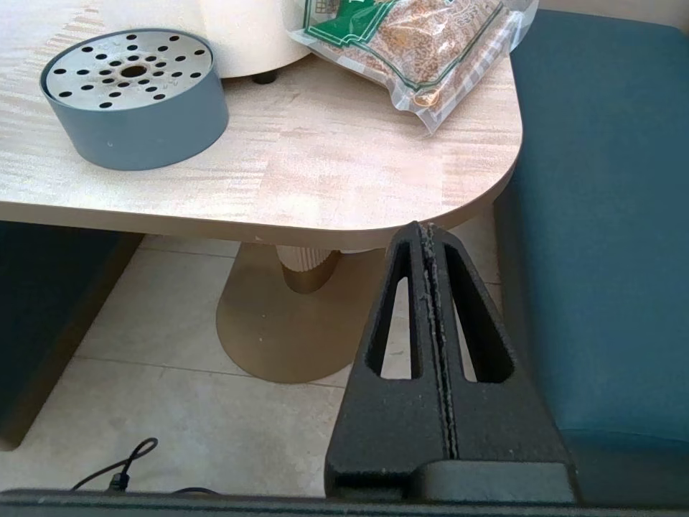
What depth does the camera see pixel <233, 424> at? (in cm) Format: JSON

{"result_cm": 91.4}

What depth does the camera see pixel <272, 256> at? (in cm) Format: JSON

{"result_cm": 118.2}

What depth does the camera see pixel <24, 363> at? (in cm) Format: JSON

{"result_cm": 87.4}

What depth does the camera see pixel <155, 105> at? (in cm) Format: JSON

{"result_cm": 31.9}

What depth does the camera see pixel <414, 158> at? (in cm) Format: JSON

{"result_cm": 33.4}

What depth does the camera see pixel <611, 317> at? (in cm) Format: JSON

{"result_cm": 58.6}

